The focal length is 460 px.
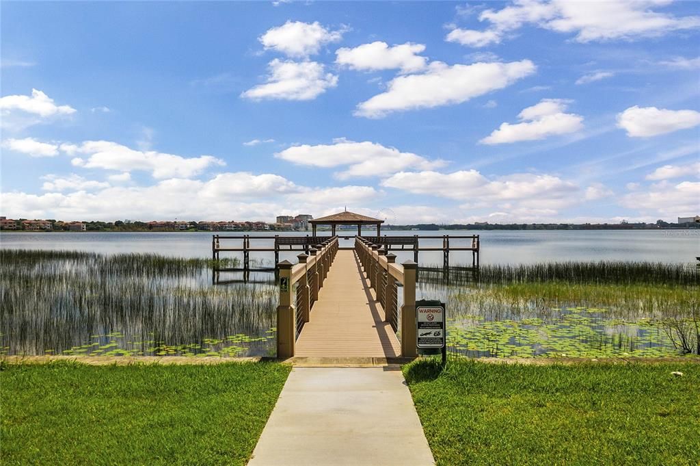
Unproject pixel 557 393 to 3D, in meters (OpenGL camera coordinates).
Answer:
(2.40, -1.85, -5.34)

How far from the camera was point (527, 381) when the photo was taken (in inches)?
224

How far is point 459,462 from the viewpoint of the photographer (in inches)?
148

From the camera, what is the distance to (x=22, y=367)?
6.55 m

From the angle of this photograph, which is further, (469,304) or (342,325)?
(469,304)

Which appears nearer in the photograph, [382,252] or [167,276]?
[382,252]

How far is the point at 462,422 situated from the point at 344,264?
17.7m

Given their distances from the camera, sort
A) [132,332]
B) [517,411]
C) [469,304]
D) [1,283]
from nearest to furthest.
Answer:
[517,411]
[132,332]
[469,304]
[1,283]

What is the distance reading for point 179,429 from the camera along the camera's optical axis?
171 inches

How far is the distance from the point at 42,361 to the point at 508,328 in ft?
32.0

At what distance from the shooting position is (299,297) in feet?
30.5

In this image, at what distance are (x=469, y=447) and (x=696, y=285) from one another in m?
22.8

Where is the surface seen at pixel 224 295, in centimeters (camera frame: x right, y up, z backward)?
(-490, -243, -1802)

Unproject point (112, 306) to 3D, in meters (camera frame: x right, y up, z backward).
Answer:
(-7.73, -2.38, -15.00)

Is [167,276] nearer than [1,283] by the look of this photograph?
No

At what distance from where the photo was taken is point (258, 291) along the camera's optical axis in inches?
778

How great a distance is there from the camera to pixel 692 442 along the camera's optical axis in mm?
4094

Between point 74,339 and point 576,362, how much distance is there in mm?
10672

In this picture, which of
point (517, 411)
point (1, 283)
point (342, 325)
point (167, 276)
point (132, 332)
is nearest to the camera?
point (517, 411)

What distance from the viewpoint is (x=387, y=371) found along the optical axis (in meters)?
6.21

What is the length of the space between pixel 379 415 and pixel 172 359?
12.2 feet

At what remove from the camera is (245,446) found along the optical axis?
4.00m

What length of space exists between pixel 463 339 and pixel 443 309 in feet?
14.1
